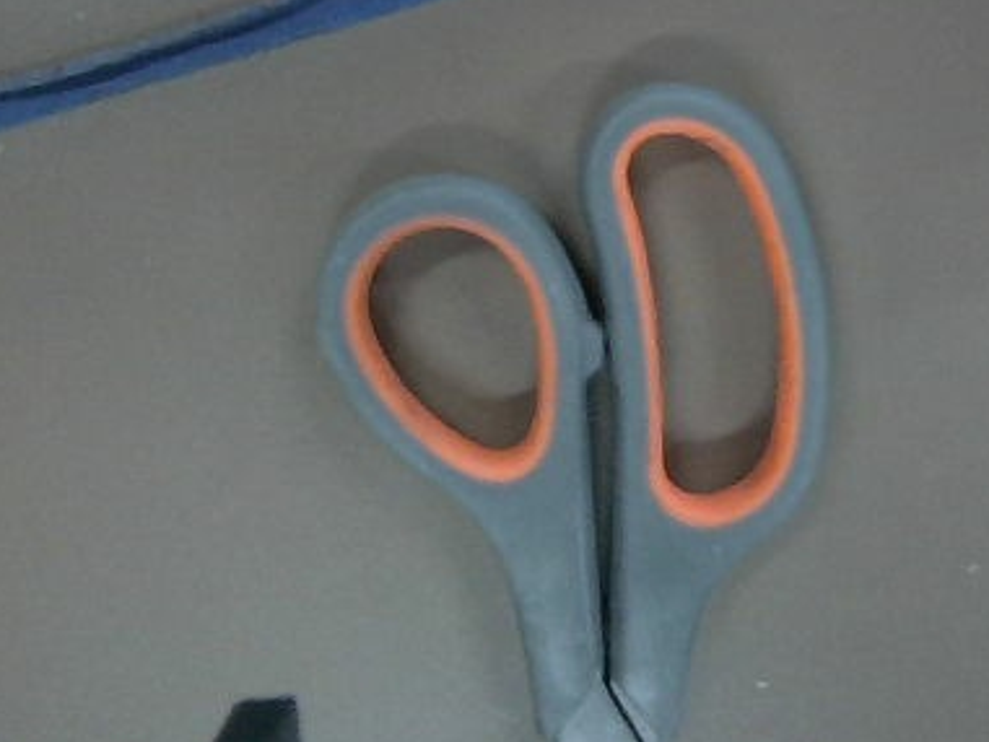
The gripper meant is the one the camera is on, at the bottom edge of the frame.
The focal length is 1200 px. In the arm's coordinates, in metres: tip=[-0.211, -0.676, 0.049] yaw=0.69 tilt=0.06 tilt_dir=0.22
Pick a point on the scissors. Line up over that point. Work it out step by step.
Scissors: pixel (608, 660)
Going straight down, the gripper lands at: (636, 621)
Error right in the picture ≈ -0.005 m
Error up in the picture ≈ -0.008 m
Picture right, in the arm's axes = (cos(yaw), sin(yaw)) = (cos(0.69), sin(0.69)) = (0.771, 0.637)
Picture up, in the arm's axes = (-sin(yaw), cos(yaw)) = (-0.637, 0.771)
Move = error right · picture right + error up · picture up = -0.005 · (0.771, 0.637) + (-0.008) · (-0.637, 0.771) = (0.001, -0.009) m
Goal = tip + move = (-0.211, -0.676) + (0.001, -0.009) = (-0.210, -0.685) m
Length of the move = √(0.001² + (-0.009)²) = 0.009 m
Already lined up (within 0.02 m)? 0.009 < 0.02, so yes
